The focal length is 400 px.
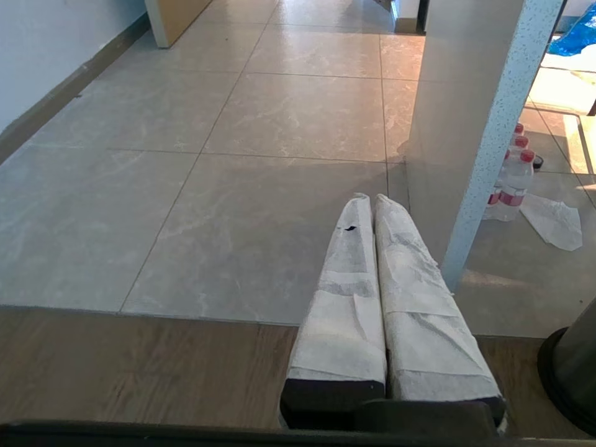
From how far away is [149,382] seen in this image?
0.801 m

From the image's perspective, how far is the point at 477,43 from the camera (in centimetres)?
55.8

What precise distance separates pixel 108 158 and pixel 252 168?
469mm

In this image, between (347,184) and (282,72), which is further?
(282,72)

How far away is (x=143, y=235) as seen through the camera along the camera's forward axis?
108.9 cm

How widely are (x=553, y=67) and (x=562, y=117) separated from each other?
0.437m

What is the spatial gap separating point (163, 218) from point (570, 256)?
3.554 feet

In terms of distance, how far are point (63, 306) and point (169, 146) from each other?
0.641 meters

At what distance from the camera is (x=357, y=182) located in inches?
48.16

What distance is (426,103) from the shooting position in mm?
945

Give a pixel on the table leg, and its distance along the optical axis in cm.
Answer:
(482,156), 54.5 cm

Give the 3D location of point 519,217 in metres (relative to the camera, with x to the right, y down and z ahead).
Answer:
(0.624, -0.017, 1.090)

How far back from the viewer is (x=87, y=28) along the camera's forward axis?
172.9 cm

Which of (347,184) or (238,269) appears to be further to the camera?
(347,184)

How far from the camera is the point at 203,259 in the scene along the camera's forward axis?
3.350ft

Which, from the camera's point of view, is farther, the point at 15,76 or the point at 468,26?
the point at 15,76

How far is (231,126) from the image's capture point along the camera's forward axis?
147.0cm

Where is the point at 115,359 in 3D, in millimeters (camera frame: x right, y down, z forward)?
(-365, 274, 838)
